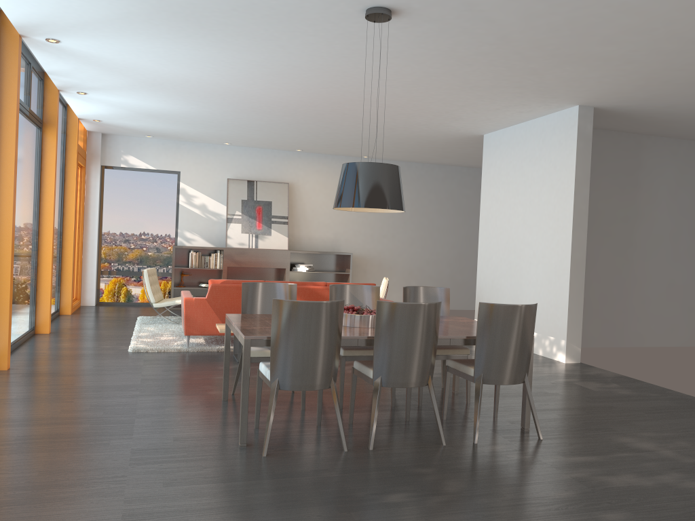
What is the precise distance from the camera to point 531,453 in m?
3.99

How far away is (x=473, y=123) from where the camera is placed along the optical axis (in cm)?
866

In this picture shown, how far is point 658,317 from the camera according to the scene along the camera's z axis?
9059 millimetres

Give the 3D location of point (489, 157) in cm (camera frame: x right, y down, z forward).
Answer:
(218, -151, 927)

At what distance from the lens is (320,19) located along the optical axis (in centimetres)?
489

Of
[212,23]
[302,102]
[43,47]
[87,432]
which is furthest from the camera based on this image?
[302,102]

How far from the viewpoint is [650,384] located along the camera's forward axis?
6317mm

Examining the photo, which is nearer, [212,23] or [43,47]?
[212,23]

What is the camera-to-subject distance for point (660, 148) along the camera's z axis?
353 inches

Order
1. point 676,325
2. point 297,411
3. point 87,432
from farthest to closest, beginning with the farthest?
point 676,325 → point 297,411 → point 87,432

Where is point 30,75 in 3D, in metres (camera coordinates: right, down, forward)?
(-3.63, -2.06, 6.91)

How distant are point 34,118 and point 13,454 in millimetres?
4911

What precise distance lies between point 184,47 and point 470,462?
14.8 feet

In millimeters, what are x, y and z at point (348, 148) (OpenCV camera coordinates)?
(19, -2024, 11447)

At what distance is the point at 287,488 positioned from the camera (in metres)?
3.25

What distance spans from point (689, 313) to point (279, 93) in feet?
22.9

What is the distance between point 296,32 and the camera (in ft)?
17.1

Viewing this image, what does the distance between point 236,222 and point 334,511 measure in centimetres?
898

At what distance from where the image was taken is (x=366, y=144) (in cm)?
1088

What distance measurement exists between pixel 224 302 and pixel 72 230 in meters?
4.04

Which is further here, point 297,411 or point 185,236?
point 185,236

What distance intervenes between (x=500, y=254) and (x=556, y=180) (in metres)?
1.58

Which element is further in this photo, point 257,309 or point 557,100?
point 557,100
